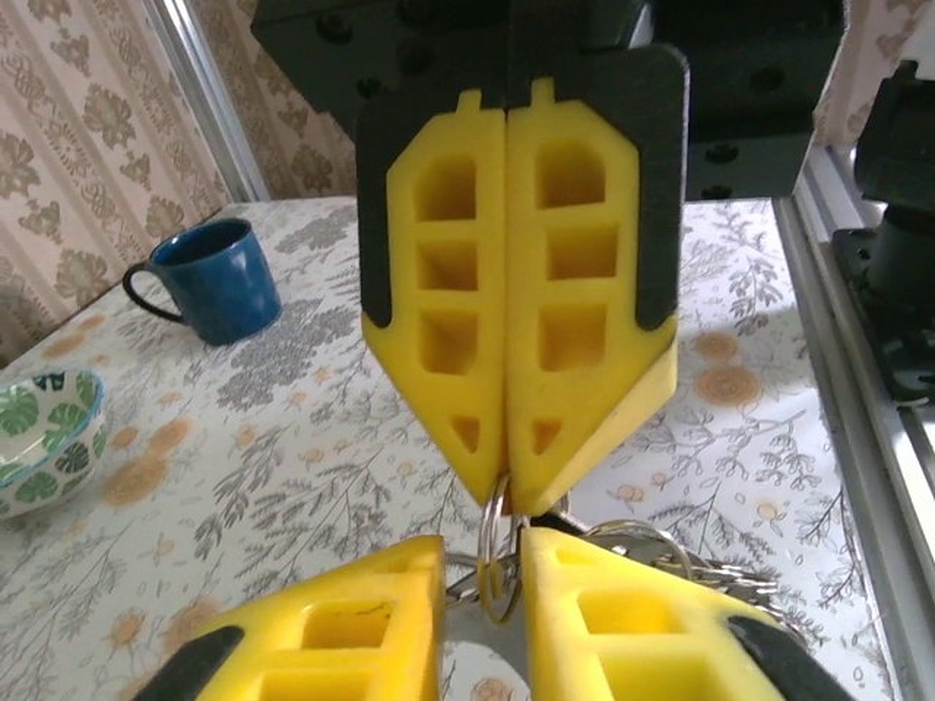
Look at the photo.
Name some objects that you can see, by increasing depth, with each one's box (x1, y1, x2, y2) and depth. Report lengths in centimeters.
white green leaf bowl: [0, 369, 107, 520], 41.9 cm
blue mug: [123, 219, 280, 346], 46.8 cm

